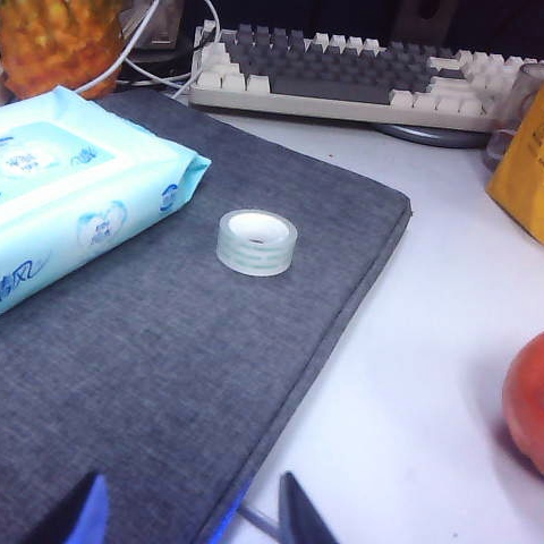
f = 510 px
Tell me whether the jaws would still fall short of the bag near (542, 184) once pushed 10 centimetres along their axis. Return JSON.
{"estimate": true}
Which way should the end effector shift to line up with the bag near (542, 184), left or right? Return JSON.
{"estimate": "right"}
